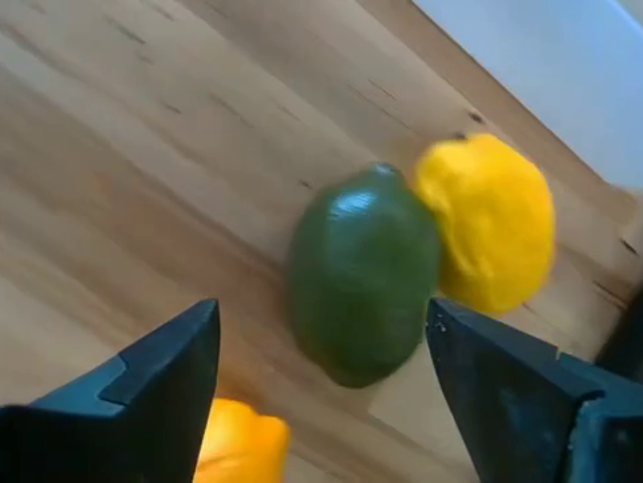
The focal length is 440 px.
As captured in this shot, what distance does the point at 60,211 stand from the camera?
150 millimetres

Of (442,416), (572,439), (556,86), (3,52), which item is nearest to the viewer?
(572,439)

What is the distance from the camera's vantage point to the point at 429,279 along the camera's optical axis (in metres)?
0.145

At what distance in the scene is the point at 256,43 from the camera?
0.534 feet

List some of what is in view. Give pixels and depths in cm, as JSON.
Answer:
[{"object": "yellow lemon", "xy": [494, 220], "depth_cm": 14.7}, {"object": "green lime", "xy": [361, 295], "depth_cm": 13.8}]

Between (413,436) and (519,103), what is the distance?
15.3 centimetres

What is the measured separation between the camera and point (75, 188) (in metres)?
0.150

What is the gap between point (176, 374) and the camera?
0.071 m

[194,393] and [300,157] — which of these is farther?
[300,157]

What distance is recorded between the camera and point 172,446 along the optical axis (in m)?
0.070

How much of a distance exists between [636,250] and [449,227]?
12.7cm

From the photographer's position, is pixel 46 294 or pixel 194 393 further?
pixel 46 294

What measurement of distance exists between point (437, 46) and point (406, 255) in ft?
0.316

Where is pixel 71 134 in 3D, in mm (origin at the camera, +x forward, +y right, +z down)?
(149, -89, -38)

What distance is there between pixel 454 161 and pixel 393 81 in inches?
1.94

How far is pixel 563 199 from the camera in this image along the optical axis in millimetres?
204

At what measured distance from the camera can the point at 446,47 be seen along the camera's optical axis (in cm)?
18.3

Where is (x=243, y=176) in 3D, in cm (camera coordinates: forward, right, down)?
(16.6, -3.0, -2.5)
